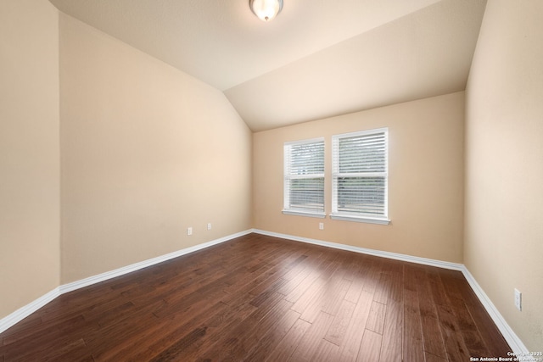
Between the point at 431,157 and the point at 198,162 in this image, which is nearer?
the point at 431,157

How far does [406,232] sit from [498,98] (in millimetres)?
1917

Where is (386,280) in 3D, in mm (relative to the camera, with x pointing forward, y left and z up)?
(2236, -1388, -1199)

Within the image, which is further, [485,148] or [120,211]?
[120,211]

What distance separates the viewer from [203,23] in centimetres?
207

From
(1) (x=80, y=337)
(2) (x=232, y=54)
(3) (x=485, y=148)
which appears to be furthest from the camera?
(2) (x=232, y=54)

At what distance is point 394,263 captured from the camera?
8.86ft

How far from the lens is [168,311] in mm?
1703

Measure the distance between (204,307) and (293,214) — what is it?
2446mm

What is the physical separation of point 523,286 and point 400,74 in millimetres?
2473

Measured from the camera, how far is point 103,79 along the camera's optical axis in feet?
7.36

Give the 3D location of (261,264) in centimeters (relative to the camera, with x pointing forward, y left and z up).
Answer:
(267, 14, -121)

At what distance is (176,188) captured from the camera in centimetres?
296

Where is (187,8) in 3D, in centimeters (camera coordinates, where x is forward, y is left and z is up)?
(190, 87, 178)

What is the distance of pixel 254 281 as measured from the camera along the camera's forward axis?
2.21m

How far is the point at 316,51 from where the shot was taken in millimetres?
2473

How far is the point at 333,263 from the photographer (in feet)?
8.96

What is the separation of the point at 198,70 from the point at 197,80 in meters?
0.26

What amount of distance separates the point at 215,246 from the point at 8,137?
2717 millimetres

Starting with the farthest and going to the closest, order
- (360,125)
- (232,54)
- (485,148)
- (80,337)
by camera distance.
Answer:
(360,125)
(232,54)
(485,148)
(80,337)

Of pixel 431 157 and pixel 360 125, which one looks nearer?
pixel 431 157

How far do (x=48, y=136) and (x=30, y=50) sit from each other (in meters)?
0.78

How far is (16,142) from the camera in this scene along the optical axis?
5.24 feet
